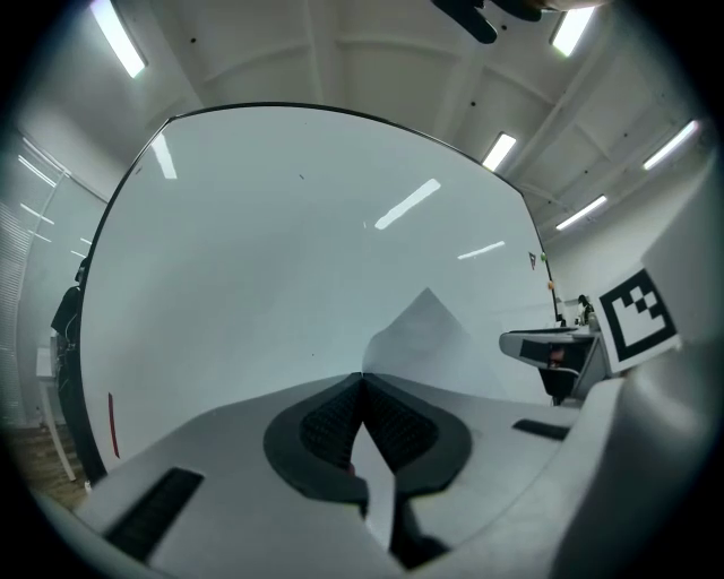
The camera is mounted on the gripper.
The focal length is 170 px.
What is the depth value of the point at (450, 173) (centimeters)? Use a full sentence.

Seen from the camera, the point at (450, 173) lies at a depth of 34.5 centimeters.

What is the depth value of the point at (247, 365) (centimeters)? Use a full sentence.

Seen from the camera, the point at (247, 365) lies at a depth of 15.8 centimeters.

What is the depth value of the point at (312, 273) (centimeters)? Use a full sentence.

Seen from the camera, the point at (312, 273) lies at a depth of 20.2 centimeters.

